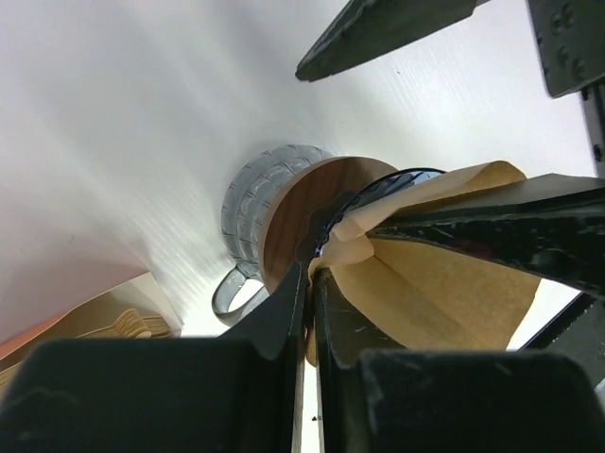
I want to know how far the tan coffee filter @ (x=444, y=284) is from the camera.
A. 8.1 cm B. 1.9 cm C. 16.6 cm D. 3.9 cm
C.
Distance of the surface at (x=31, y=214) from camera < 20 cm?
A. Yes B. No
B.
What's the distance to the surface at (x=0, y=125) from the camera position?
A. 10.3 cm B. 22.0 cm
B.
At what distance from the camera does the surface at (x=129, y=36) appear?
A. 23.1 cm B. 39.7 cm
A.
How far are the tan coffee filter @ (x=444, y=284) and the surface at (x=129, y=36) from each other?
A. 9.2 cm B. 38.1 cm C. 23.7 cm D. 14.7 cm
C.
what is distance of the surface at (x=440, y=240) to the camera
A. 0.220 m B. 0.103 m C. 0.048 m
B.
